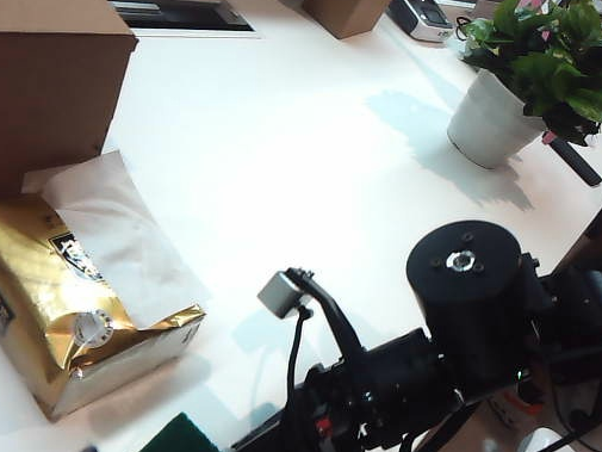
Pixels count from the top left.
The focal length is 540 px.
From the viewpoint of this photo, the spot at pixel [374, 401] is 31.3 cm away.
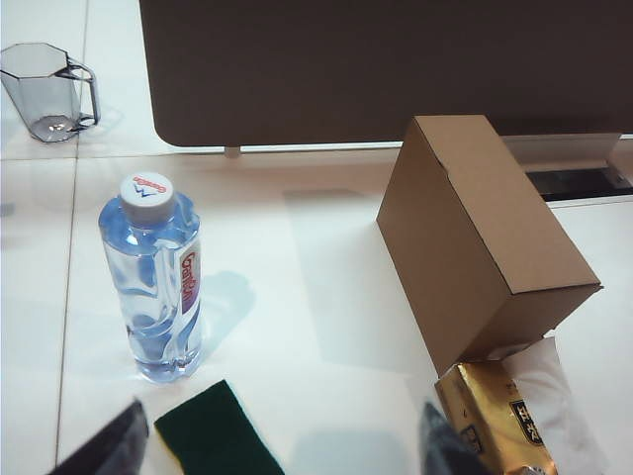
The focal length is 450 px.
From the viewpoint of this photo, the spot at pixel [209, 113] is 58.2 cm away.
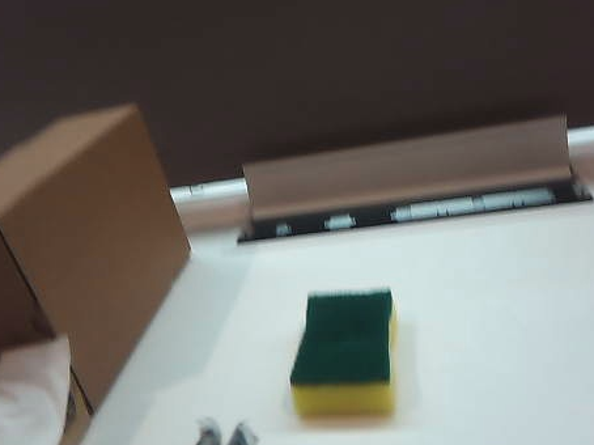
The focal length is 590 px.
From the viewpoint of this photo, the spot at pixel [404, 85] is 69.1 cm away.
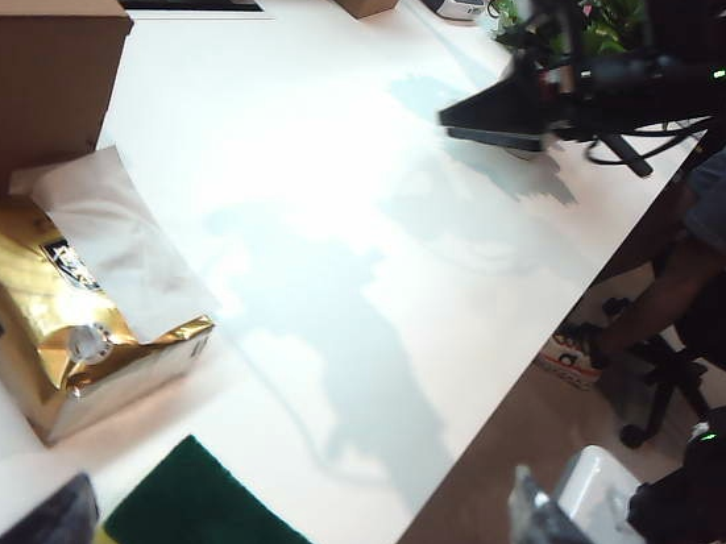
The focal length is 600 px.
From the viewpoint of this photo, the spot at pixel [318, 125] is 69.8 cm away.
